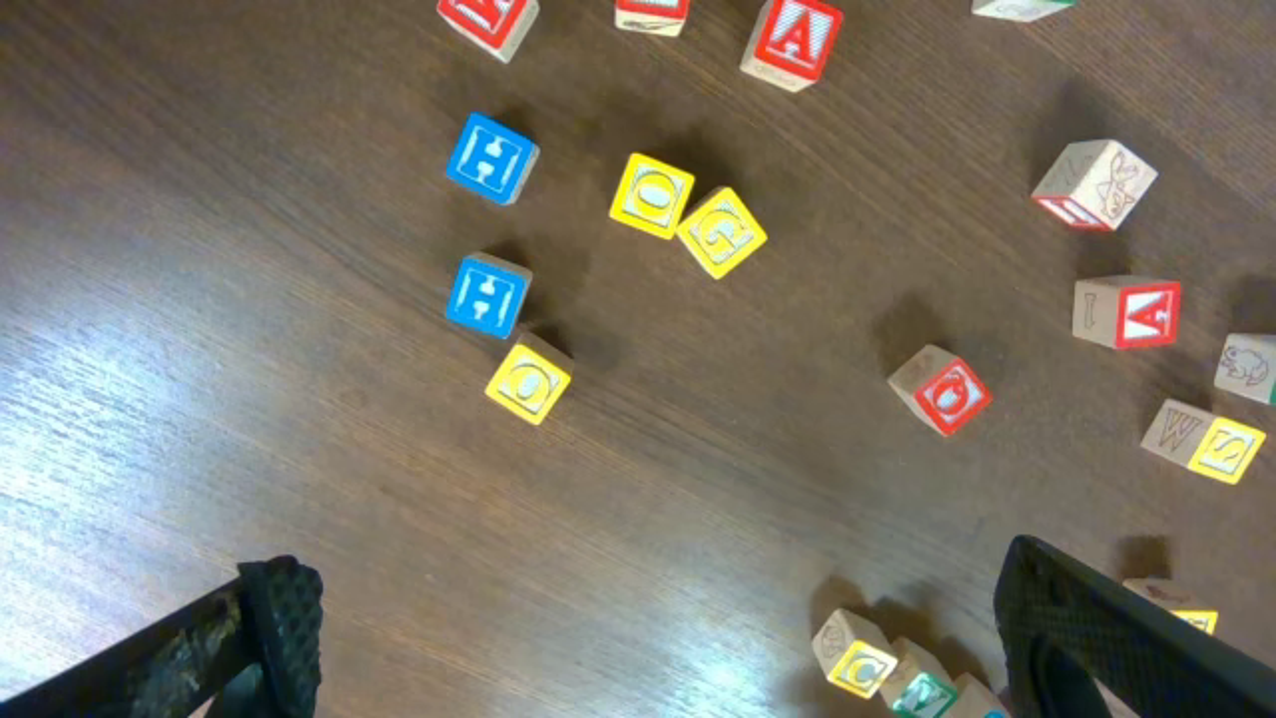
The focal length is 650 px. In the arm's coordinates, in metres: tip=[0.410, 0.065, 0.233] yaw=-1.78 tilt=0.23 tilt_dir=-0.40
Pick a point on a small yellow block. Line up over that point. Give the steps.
Small yellow block: at (652, 192)
Going straight down, the gripper lands at: (616, 320)
Offset right in the picture ≈ 0.015 m
Offset up in the picture ≈ 0.063 m
Picture right, in the arm's axes = (cos(yaw), sin(yaw)) = (cos(-1.78), sin(-1.78)) = (-0.208, -0.978)
Picture up, in the arm's axes = (-sin(yaw), cos(yaw)) = (0.978, -0.208)
Move = offset right × picture right + offset up × picture up = 0.015 × (-0.208, -0.978) + 0.063 × (0.978, -0.208) = (0.058, -0.028) m
Goal = tip + move = (0.410, 0.065) + (0.058, -0.028) = (0.468, 0.037) m
Distance to move = √(0.058² + (-0.028)²) = 0.064 m
Lined up before the move (within 0.02 m)? 0.064 ≥ 0.02, so no
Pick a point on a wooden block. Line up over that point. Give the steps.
Wooden block: at (1097, 182)
Going straight down, the gripper lands at: (616, 320)
Offset right in the picture ≈ 0.219 m
Offset up in the picture ≈ 0.069 m
Picture right, in the arm's axes = (cos(yaw), sin(yaw)) = (cos(-1.78), sin(-1.78)) = (-0.208, -0.978)
Picture up, in the arm's axes = (-sin(yaw), cos(yaw)) = (0.978, -0.208)
Move = offset right × picture right + offset up × picture up = 0.219 × (-0.208, -0.978) + 0.069 × (0.978, -0.208) = (0.022, -0.229) m
Goal = tip + move = (0.410, 0.065) + (0.022, -0.229) = (0.432, -0.164) m
Distance to move = √(0.022² + (-0.229)²) = 0.230 m
Lined up before the move (within 0.02 m)? 0.230 ≥ 0.02, so no
